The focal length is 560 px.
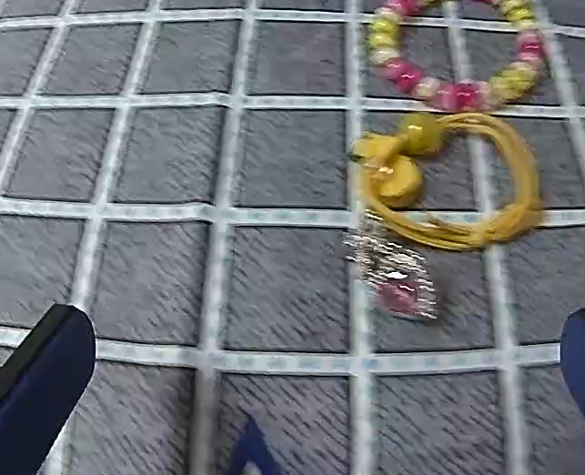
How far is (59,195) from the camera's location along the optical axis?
0.540 feet

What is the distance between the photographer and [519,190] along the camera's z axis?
160 mm

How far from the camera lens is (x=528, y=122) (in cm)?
17.4

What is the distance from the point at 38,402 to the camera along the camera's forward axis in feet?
0.29

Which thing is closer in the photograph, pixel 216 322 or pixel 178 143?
pixel 216 322

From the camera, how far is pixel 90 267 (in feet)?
0.50

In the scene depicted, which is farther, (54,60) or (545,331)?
(54,60)

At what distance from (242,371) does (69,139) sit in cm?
9.6

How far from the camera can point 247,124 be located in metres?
0.17

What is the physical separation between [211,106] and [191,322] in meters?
0.07

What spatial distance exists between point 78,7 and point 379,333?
17.2 cm

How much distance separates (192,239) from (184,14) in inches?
3.77

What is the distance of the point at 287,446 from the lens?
0.432 ft

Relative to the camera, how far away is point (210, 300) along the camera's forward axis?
0.15 metres

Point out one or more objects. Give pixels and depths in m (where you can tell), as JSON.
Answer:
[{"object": "pink charm", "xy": [398, 281], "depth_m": 0.151}, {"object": "yellow cord bracelet", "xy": [448, 182]}, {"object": "pink-and-yellow bead bracelet", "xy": [458, 45]}]

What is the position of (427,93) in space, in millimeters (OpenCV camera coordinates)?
(44, -46, 175)

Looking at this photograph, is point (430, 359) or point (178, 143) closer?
point (430, 359)

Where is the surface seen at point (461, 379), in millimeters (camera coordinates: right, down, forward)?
(43, 38, 138)
